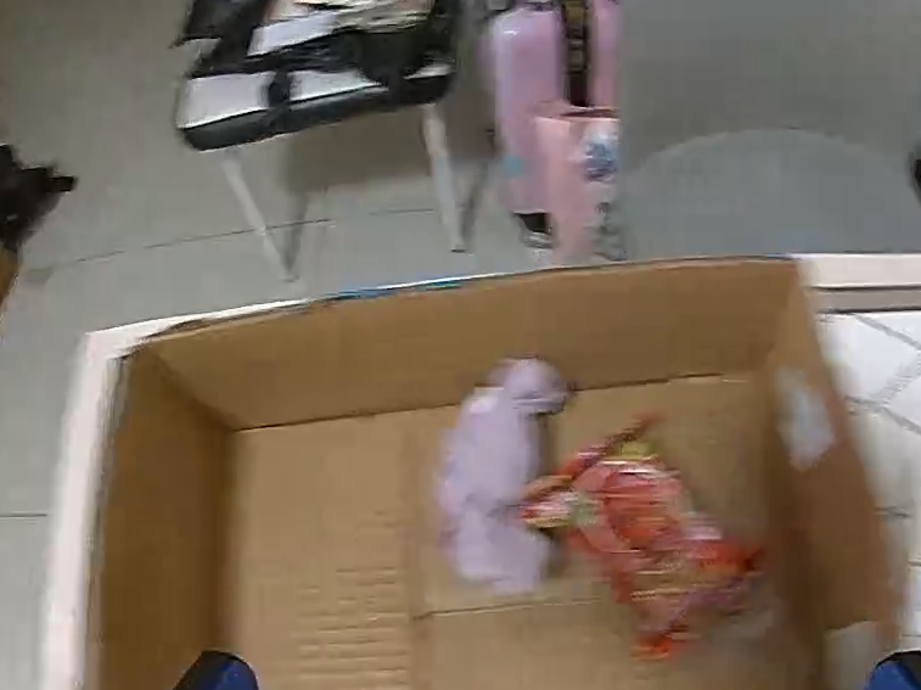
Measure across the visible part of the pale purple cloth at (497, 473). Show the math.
Actual size ≈ 5.4 cm
Edge pixels: (438, 469), (538, 477)
Apparent size = √((538 − 438)² + (477 − 469)²) = 100 px
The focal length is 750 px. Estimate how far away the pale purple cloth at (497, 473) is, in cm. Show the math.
Distance from the camera = focal length × actual size / apparent size = 750 × 5.4 / 100 = 40.5 cm
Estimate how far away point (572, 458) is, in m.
0.41
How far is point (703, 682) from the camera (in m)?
0.36
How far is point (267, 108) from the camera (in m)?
0.95
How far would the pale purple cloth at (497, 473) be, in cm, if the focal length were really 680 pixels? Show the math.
Distance from the camera = focal length × actual size / apparent size = 680 × 5.4 / 100 = 36.7 cm
